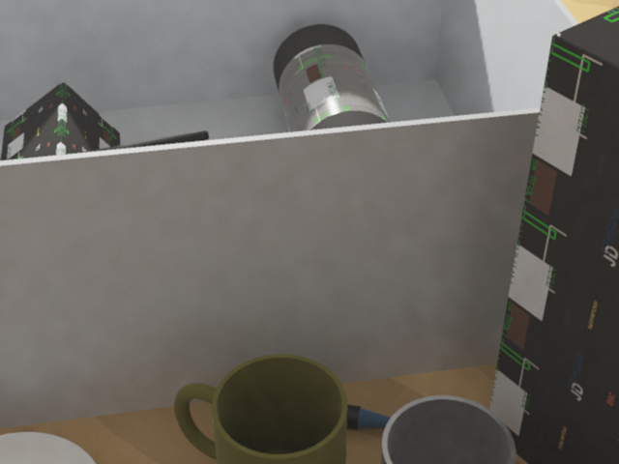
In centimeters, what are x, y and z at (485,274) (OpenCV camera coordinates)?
(11.9, 2.9, 67.8)

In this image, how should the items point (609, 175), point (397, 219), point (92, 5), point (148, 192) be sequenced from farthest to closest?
point (92, 5) > point (397, 219) > point (148, 192) > point (609, 175)

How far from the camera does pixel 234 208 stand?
1.987ft

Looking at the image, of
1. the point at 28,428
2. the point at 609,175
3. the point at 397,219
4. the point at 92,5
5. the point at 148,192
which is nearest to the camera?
the point at 609,175

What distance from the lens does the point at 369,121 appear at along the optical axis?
83.0cm

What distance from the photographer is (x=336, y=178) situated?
1.983 feet

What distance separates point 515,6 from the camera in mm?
789

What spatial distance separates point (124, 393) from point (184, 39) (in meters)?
0.406

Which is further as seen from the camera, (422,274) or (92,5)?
(92,5)

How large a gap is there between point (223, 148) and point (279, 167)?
36 mm

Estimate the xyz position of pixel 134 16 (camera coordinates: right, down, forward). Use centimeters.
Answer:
(-16.5, -20.4, 94.3)

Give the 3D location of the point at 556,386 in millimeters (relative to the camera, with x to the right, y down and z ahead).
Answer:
(151, 94, 609)

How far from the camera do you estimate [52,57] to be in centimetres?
95.5

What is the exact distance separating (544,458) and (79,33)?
58.1 centimetres

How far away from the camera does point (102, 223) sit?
23.48 inches

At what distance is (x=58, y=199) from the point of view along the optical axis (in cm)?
58.0

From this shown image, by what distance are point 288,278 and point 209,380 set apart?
0.343 feet

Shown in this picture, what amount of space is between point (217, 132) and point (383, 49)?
192 mm

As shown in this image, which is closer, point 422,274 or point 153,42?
point 422,274

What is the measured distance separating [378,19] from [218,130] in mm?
194

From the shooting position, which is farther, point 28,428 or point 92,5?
point 92,5

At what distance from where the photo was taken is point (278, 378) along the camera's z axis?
2.061 feet

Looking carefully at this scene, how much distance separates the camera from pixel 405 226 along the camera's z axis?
63.8 cm
